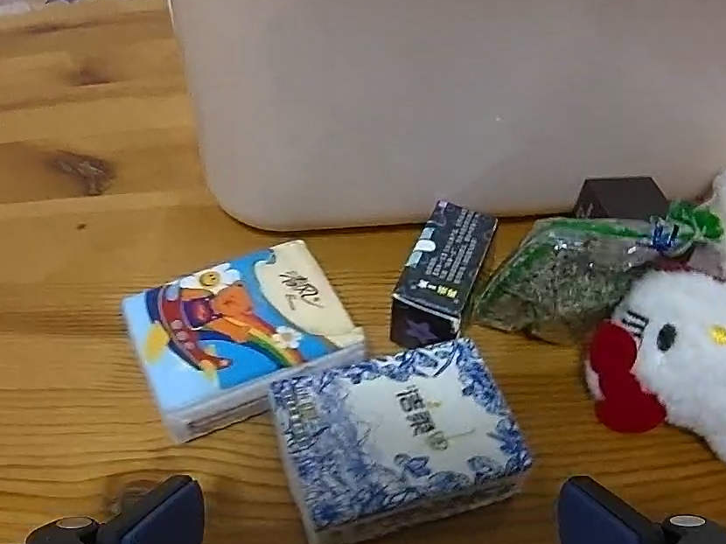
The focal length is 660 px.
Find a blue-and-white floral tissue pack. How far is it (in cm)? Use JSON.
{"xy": [411, 437], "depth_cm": 17.4}
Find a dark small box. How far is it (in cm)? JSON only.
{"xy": [436, 283], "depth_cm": 20.9}
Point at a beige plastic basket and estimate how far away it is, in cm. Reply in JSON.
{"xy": [407, 23], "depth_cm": 17.1}
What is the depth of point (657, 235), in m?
0.17
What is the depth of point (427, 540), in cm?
18.0
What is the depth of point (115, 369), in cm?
20.7
